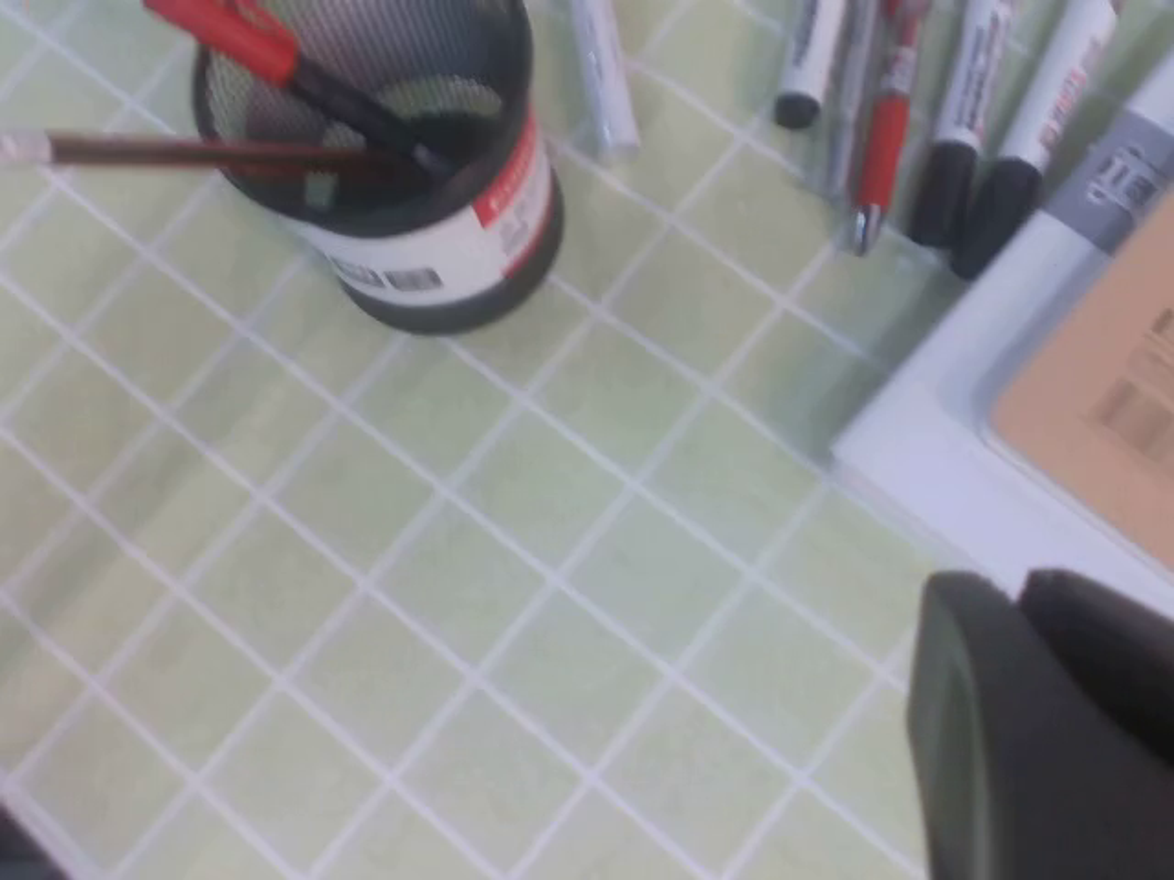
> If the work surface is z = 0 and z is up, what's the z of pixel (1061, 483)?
3.0 cm.
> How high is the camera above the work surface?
34.9 cm.
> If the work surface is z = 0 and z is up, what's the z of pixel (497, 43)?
6.7 cm.
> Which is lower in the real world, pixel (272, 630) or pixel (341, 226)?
Pixel (272, 630).
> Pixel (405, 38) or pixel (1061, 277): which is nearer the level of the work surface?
Pixel (1061, 277).
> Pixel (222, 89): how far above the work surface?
9.5 cm.
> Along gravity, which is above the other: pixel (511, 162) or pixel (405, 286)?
Pixel (511, 162).
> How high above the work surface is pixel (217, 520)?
0.0 cm.
